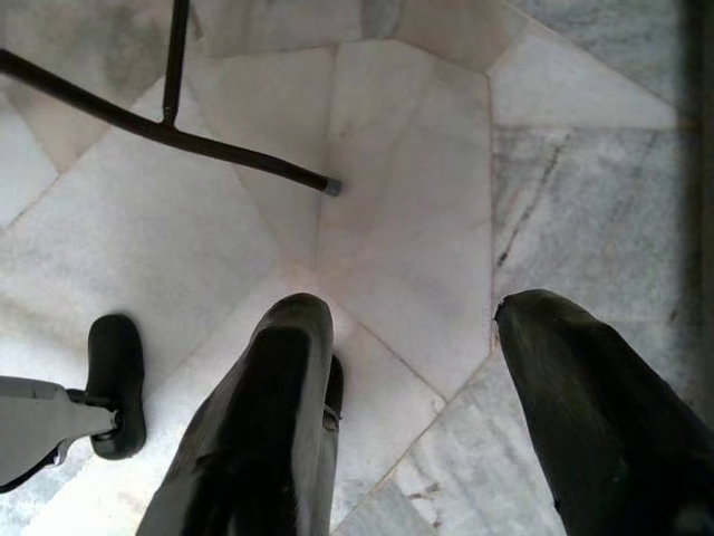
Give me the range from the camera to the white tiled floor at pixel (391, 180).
About 0.656 m
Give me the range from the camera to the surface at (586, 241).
About 0.652 m
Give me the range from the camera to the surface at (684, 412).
About 0.061 m
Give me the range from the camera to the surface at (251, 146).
About 0.658 m
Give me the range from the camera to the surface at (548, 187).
About 0.657 m
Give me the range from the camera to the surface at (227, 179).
About 0.654 m
